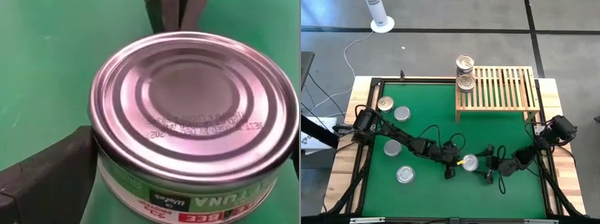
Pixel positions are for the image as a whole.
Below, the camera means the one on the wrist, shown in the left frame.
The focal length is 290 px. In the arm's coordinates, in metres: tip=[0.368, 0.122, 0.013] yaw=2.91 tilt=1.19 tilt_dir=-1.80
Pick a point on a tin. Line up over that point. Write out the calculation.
Tin: pixel (193, 134)
Spot straight below the gripper: (196, 137)
Offset right in the image ≈ -0.003 m
Offset up in the image ≈ -0.009 m
Image right, in the arm's axes = (cos(yaw), sin(yaw)) = (cos(2.91), sin(2.91)) = (-0.973, 0.230)
Image up, in the arm's axes = (-sin(yaw), cos(yaw)) = (-0.230, -0.973)
Move = offset right × image right + offset up × image up = -0.003 × (-0.973, 0.230) + (-0.009) × (-0.230, -0.973) = (0.005, 0.008) m
New position = tip + move = (0.368, 0.122) + (0.005, 0.008) = (0.373, 0.130) m
Distance to move = √(0.005² + 0.008²) = 0.009 m
Already lined up (within 0.02 m)? 0.009 < 0.02, so yes
